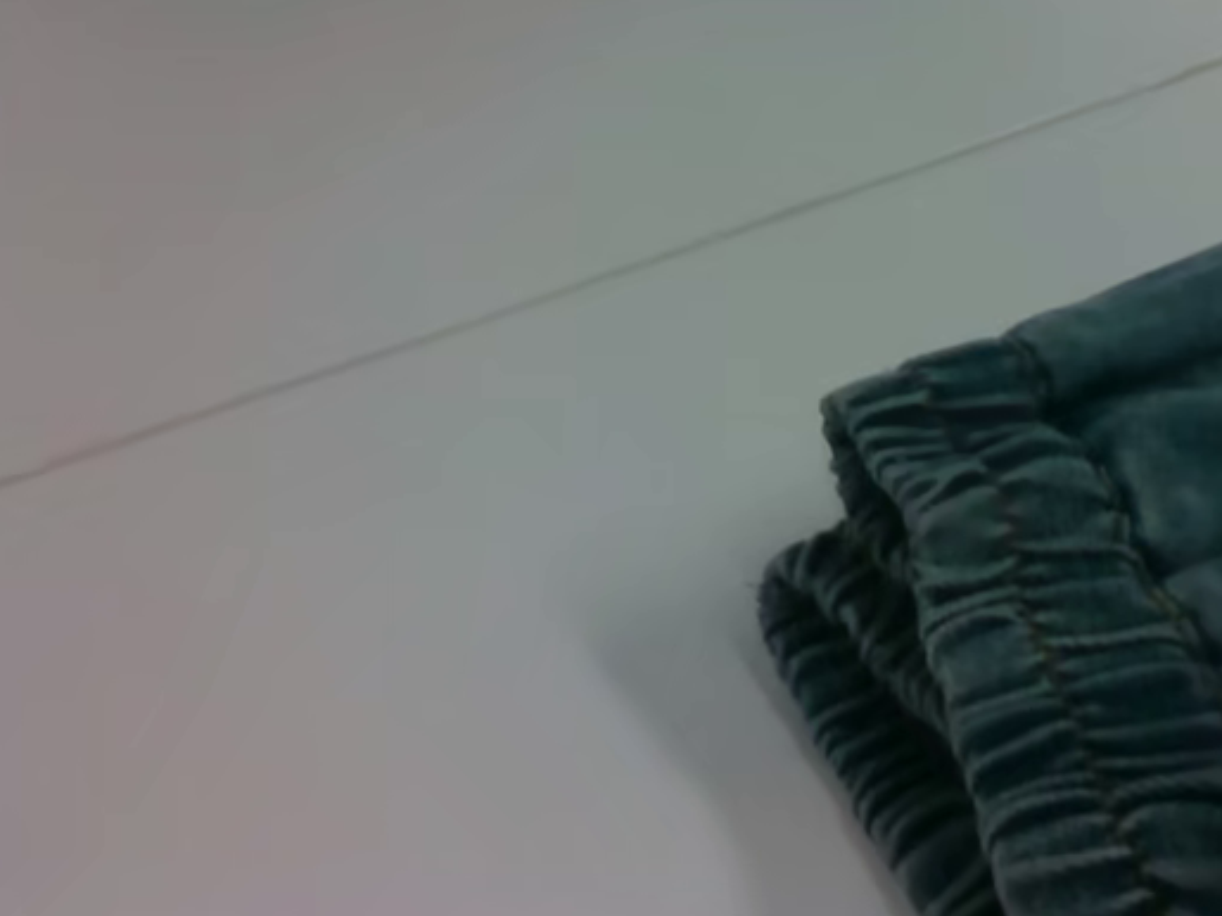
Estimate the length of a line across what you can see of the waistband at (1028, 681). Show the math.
Actual size ≈ 4.4 cm
Opposite edges: (943, 716), (1185, 618)
Size in the image = √((1185 - 943)² + (716 - 618)²) = 261 px
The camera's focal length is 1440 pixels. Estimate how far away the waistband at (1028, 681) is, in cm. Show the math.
Distance = focal length × actual size / size in the image = 1440 × 4.4 / 261 = 24.3 cm
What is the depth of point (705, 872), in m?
0.232
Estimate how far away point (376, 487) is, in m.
0.331
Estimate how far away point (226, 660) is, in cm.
28.8
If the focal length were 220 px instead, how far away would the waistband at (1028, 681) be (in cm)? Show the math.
Distance = focal length × actual size / size in the image = 220 × 4.4 / 261 = 3.7 cm
